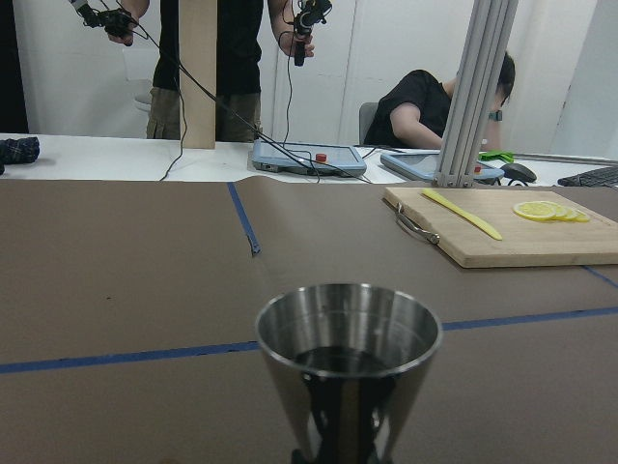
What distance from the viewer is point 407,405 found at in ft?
0.561

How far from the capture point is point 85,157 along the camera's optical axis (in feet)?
3.540

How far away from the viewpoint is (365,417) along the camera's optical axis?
0.527 ft

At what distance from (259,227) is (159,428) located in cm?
31.8

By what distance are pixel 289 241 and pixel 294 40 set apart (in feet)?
3.187

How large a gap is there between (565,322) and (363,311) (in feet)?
1.060

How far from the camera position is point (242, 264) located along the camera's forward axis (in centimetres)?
47.5

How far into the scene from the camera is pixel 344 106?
2683 mm

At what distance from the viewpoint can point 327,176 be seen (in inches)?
44.60

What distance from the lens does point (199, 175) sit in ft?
3.436

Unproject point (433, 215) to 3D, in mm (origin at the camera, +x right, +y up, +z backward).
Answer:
(170, 27, -617)

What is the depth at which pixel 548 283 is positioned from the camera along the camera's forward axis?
0.507 metres

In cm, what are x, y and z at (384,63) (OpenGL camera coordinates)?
(44.4, 100.9, -264.9)

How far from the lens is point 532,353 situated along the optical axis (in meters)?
0.385

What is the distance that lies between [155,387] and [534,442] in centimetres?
25.6

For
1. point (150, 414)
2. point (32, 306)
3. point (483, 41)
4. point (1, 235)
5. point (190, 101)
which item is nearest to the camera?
point (150, 414)

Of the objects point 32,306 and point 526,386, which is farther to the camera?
point 32,306

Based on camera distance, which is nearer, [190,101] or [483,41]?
[483,41]

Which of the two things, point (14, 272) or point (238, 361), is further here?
point (14, 272)

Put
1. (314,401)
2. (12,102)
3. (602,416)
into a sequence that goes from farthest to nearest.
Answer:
1. (12,102)
2. (602,416)
3. (314,401)

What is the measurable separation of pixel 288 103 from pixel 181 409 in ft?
8.032

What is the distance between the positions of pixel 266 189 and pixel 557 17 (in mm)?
2412

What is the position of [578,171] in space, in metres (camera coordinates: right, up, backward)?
(0.902, 0.211, -1.501)
